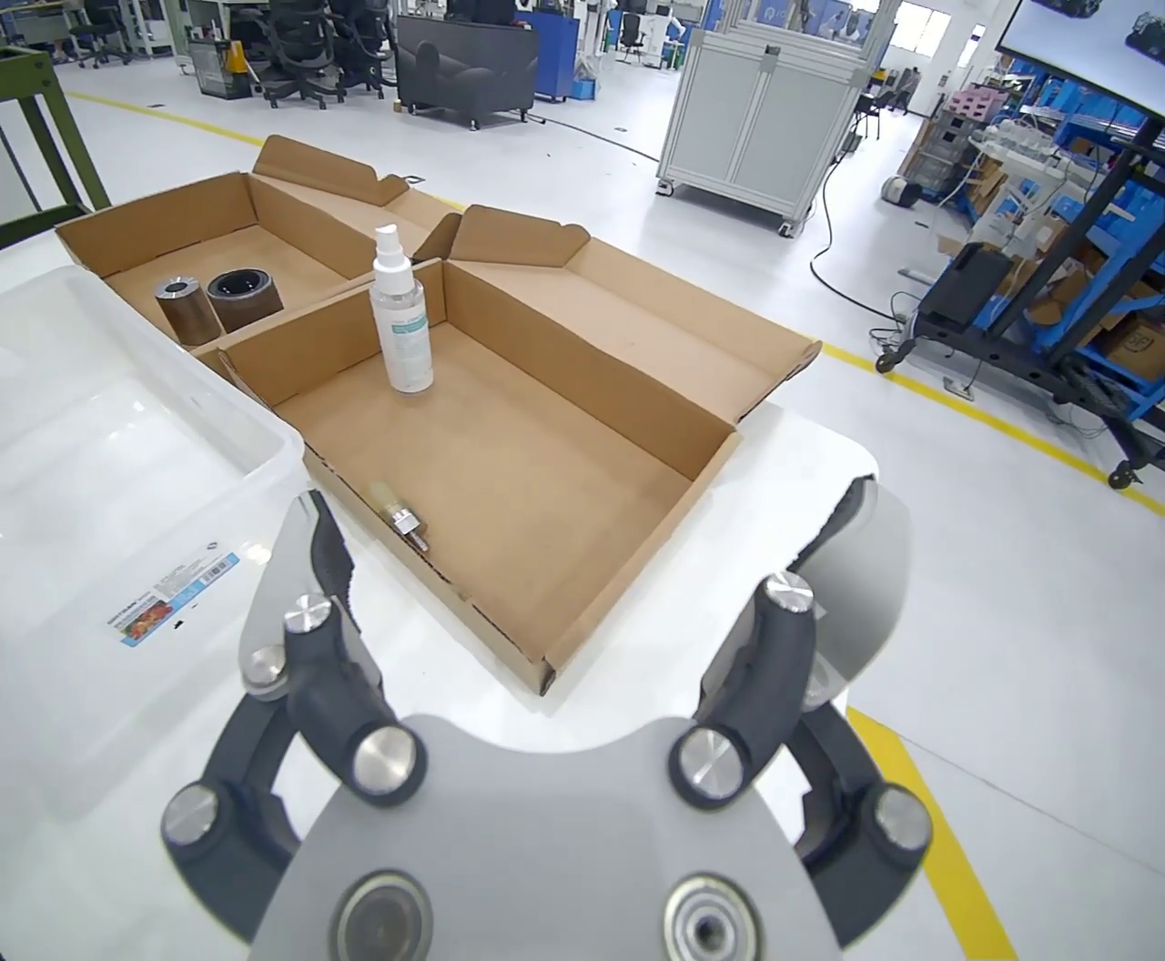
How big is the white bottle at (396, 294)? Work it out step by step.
Physical size ≈ 13.5 cm
Edge pixels: (387, 226), (411, 392)
Size in the image = √((411 - 387)² + (392 - 226)²) = 168 px
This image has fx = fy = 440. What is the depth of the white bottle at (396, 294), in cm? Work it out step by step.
Depth = focal length · physical size / size in the image = 440 · 13.5 / 168 = 35.4 cm
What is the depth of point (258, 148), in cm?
240.2
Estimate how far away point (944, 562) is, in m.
1.10
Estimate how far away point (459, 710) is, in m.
0.24
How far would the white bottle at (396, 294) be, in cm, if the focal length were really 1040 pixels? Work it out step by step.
Depth = focal length · physical size / size in the image = 1040 · 13.5 / 168 = 83.6 cm
